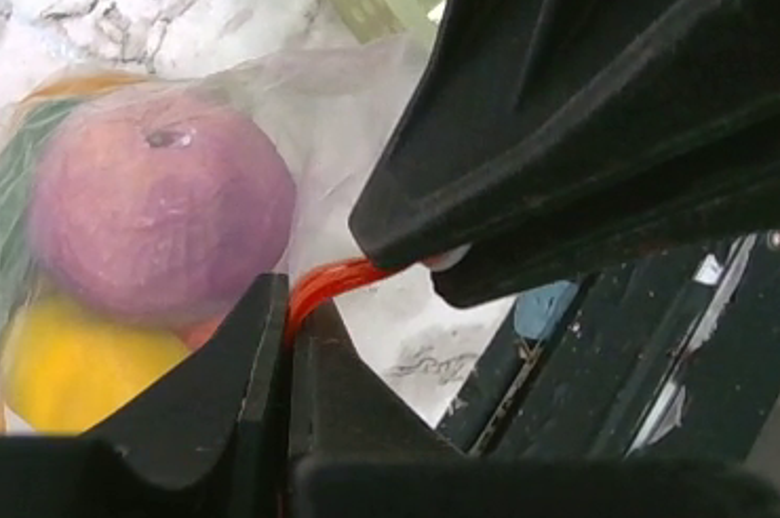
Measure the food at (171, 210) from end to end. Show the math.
True size ≈ 6.8 cm
Edge pixels: (35, 176), (287, 239)
Apparent size = sqrt((287 - 35)^2 + (239 - 176)^2) = 260 px
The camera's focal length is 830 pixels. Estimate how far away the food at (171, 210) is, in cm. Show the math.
Distance from the camera = focal length * true size / apparent size = 830 * 6.8 / 260 = 21.7 cm
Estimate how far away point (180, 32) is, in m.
0.359
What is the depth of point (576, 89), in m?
0.091
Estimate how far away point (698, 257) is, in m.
0.423
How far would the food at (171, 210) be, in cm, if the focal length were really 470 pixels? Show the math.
Distance from the camera = focal length * true size / apparent size = 470 * 6.8 / 260 = 12.3 cm
